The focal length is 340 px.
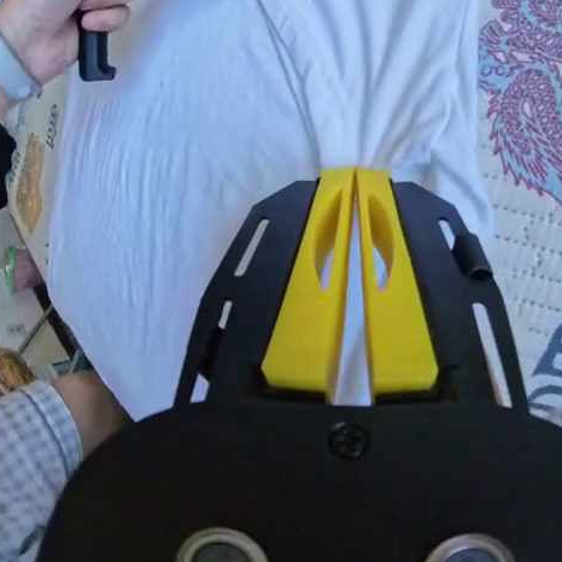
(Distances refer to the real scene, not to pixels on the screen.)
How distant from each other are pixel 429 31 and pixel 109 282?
1.147 ft

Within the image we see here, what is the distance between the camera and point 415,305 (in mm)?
72

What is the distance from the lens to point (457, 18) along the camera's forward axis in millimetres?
110

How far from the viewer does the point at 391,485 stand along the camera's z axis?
0.155 feet

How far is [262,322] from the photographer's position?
76mm

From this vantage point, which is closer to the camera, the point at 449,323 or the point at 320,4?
the point at 449,323

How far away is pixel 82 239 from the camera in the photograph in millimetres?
369

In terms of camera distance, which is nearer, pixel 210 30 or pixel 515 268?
pixel 515 268

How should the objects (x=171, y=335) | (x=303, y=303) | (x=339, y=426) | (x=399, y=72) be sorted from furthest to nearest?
(x=171, y=335) → (x=399, y=72) → (x=303, y=303) → (x=339, y=426)

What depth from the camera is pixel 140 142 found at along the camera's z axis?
268 mm

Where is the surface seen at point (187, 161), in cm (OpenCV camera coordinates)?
(-7.0, -8.2, 23.4)

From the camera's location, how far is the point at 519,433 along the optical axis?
0.047m

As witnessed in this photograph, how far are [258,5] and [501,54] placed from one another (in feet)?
0.526

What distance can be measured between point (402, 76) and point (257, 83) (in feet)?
0.310

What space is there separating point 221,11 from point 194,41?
0.032 m

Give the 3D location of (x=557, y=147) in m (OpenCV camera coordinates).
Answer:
(0.116, -0.050, 0.103)

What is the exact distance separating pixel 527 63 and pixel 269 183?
0.153m

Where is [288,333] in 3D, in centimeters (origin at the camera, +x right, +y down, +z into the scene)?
(0.1, 1.1, 7.4)

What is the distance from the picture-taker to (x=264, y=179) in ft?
0.645

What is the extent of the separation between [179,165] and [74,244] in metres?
0.237

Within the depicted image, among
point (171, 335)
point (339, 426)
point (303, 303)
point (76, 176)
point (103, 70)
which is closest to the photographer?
point (339, 426)

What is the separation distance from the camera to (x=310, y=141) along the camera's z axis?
6.83 inches

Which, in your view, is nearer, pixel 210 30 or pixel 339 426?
pixel 339 426
